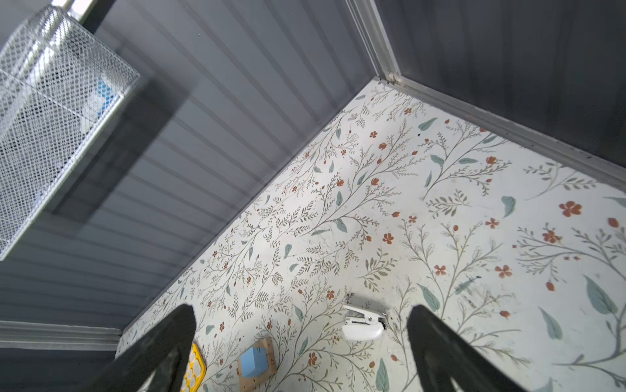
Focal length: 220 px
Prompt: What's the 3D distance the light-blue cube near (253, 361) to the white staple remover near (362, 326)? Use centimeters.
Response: ~19 centimetres

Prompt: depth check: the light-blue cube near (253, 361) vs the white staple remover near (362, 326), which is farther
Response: the light-blue cube

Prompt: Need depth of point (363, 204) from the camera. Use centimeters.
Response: ~40 centimetres

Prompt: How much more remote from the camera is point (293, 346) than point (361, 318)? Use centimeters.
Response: ~6 centimetres

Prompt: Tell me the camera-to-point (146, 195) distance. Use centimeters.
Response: ~55 centimetres

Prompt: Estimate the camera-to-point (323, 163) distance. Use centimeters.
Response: ~52 centimetres

